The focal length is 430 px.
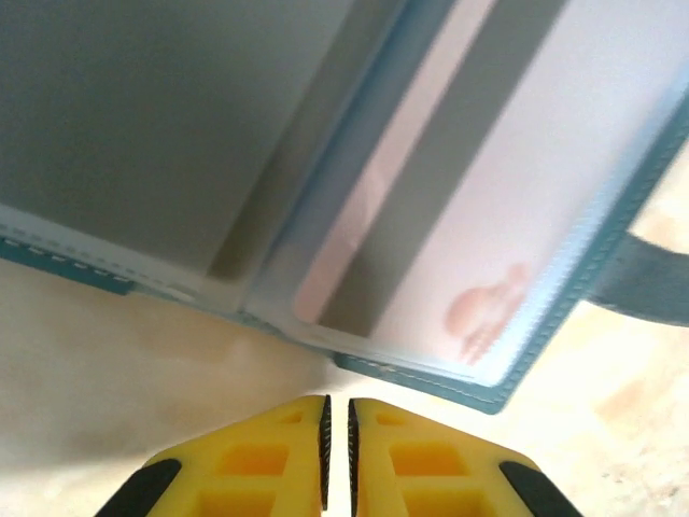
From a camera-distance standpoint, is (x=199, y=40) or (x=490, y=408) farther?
(x=490, y=408)

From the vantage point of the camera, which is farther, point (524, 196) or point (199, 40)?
point (524, 196)

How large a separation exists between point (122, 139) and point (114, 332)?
36mm

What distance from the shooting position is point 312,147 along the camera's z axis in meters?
0.07

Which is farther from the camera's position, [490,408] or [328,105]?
[490,408]

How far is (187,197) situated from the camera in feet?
0.22

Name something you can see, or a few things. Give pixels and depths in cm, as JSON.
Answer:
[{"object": "holder", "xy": [431, 215], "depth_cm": 7.9}, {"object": "pale card", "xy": [474, 312], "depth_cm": 9.4}]

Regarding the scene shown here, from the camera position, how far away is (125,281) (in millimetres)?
70

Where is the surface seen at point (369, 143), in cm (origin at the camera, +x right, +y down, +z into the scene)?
(0.5, -2.0, 7.0)

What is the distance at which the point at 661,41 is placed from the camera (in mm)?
83

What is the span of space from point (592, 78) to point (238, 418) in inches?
4.00

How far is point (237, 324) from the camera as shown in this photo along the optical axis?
0.282 ft

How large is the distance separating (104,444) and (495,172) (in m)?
0.10

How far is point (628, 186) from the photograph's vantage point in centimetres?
9.7

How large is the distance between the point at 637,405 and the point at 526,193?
13.6cm

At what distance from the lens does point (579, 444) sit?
162 millimetres

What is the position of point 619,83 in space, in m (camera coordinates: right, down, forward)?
(0.057, -0.036, 0.084)

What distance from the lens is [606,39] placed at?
0.258 ft
